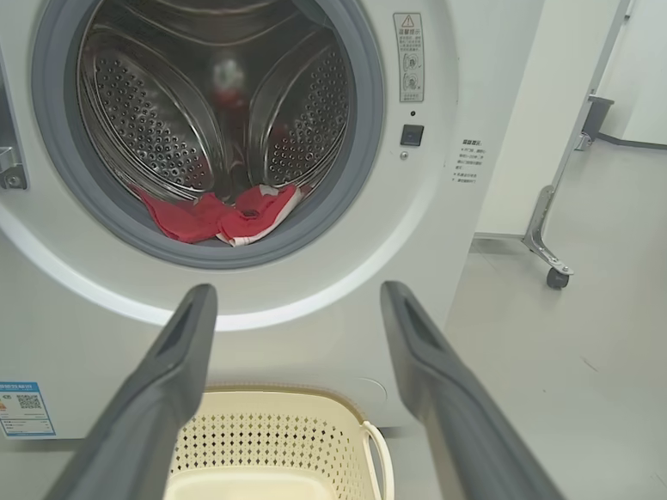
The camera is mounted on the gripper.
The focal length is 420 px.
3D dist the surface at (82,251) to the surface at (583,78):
44.3 inches.
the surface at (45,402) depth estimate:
18.9 inches.
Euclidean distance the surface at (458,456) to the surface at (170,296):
17.6 inches.
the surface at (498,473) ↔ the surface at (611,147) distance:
135.0 inches.
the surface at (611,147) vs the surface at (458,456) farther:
The surface at (611,147).
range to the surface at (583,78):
40.1 inches.
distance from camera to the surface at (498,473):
2.4 inches.
